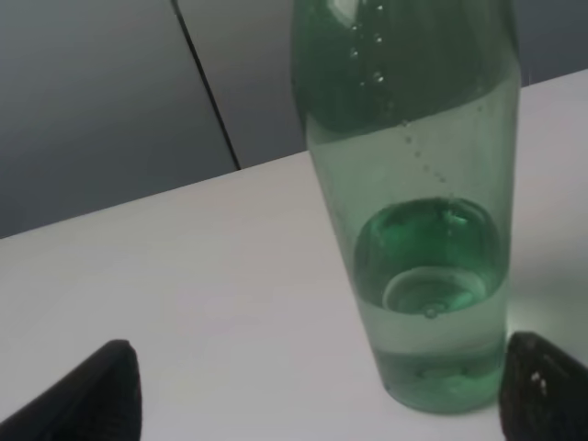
**Question:** In this wrist-cam shot, should you move up or down to point straight at the bottle located at (439, 215)?
**Answer:** up

**Question:** Could you estimate how far the bottle located at (439, 215) is from the camera?
**Answer:** 16.8 centimetres

**Question:** Q: lateral offset of the bottle located at (439, 215) from the end effector's fingertips.
**Answer:** right by 3.9 centimetres

